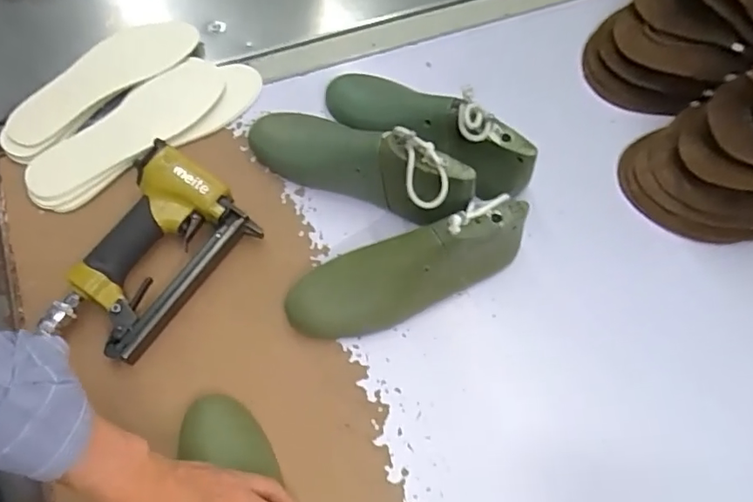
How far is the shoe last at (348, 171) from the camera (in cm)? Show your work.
Opposite edges: (252, 124), (473, 198)
True size ≈ 23.9 cm
Size in the image = sqrt((473 - 252)^2 + (198 - 124)^2) = 233 px
Focal length ≈ 540 px
Distance = focal length * true size / size in the image = 540 * 23.9 / 233 = 55.4 cm
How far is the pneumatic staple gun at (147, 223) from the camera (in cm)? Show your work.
Opposite edges: (177, 148), (40, 333)
True size ≈ 22.5 cm
Size in the image = sqrt((177 - 40)^2 + (333 - 148)^2) = 230 px
Distance = focal length * true size / size in the image = 540 * 22.5 / 230 = 52.8 cm
